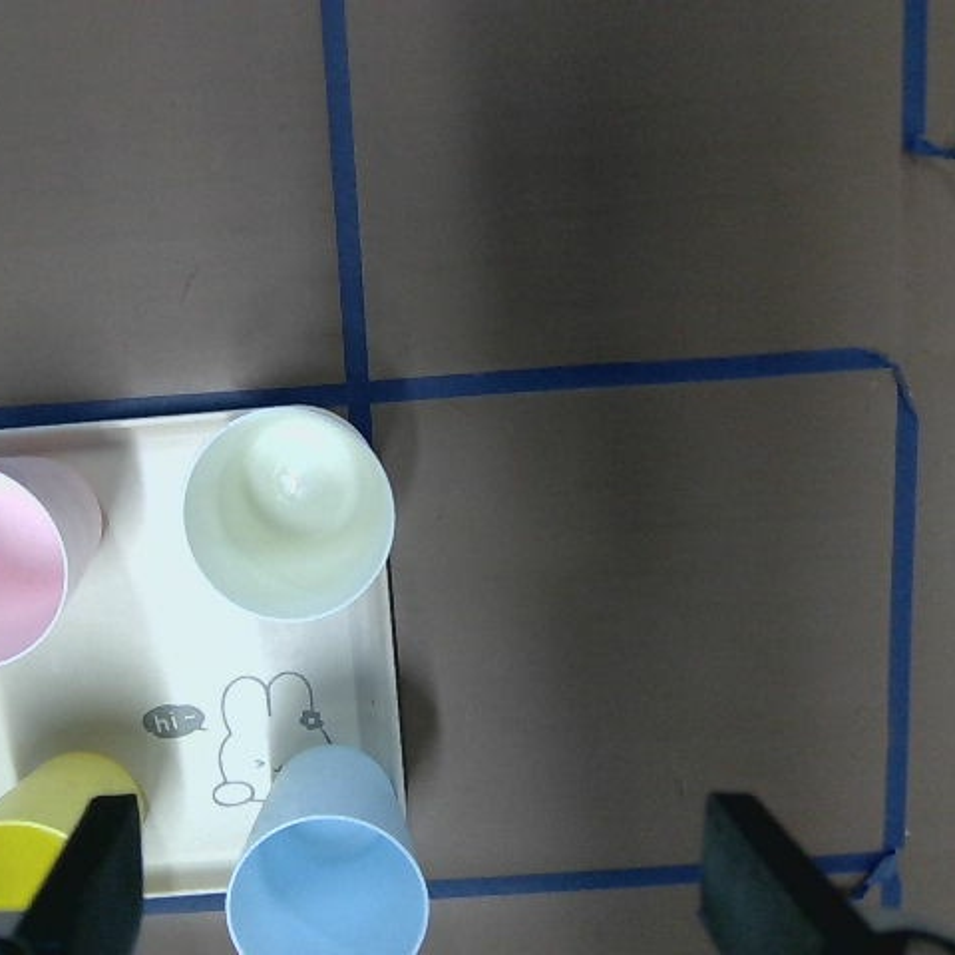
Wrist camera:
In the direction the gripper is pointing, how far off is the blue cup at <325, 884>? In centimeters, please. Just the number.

23.7

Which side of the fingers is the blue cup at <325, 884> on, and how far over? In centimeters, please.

left by 2.9

